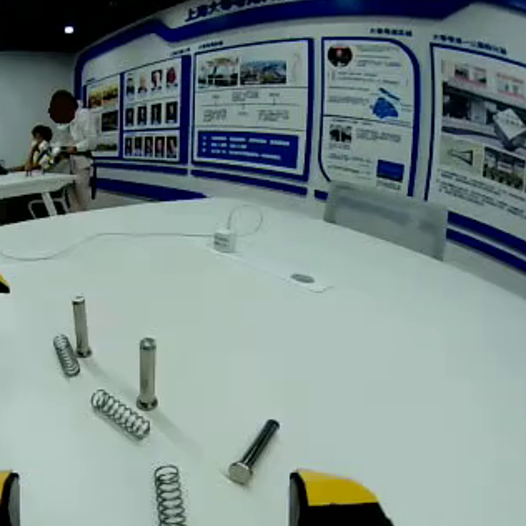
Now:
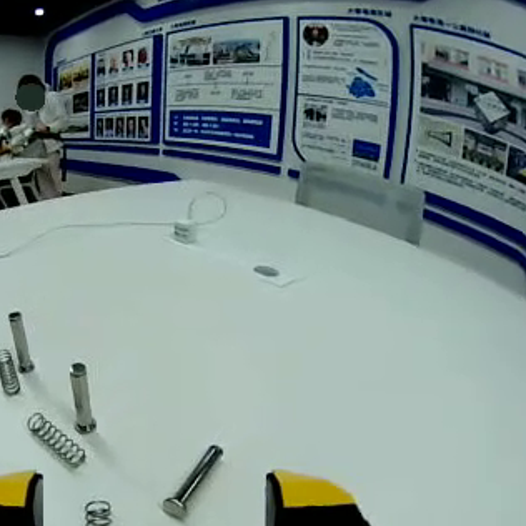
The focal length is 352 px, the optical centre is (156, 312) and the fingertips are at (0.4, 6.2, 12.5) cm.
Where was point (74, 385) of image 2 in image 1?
[142, 358]
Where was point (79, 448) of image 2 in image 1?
[144, 421]
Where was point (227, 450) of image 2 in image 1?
[280, 425]
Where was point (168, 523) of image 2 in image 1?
[233, 488]
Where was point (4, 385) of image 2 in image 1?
[63, 367]
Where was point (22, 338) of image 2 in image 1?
[83, 324]
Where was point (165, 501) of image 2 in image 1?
[231, 466]
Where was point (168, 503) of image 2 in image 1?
[234, 468]
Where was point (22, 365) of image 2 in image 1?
[80, 350]
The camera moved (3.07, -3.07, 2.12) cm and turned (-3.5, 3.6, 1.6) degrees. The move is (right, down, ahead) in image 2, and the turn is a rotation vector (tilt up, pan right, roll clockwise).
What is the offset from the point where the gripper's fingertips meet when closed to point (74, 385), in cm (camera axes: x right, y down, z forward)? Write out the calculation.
In image 1: (142, 358)
Lens distortion: small
Corrected for the turn = (142, 358) rotated by (3.5, -3.6, -1.6) degrees = (121, 337)
Shift in y = 337 - 385 = -48 px
Pixels from centre = 337 - 312 = 25 px
Depth = (focal length × move down - pixels from centre × move ahead) / shift = (352 × (-3.07) - 25 × 2.12) / (-48) = (-1080.64 - 53) / (-48) = -1133.64 / (-48) = 23.6 cm
Right of the camera ≈ -5.7 cm
Down from the camera ≈ 5.1 cm
Offset = (right, down, depth) - fingertips = (-5.7, 5.1, 23.6) - (0.4, 6.2, 12.5) = (-6.1, -1.1, 11.1) cm
Between the fingers? no
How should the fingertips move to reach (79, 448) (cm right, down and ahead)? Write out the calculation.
In image 1: (144, 421)
Lens distortion: too large to triangulate
Depth by eye ≈ 22.7 cm
Right of the camera ≈ -5.4 cm
Down from the camera ≈ 9.5 cm
Offset = (right, down, depth) - fingertips = (-5.4, 9.5, 22.7) - (0.4, 6.2, 12.5) = (-5.8, 3.3, 10.2) cm
Between the fingers? no
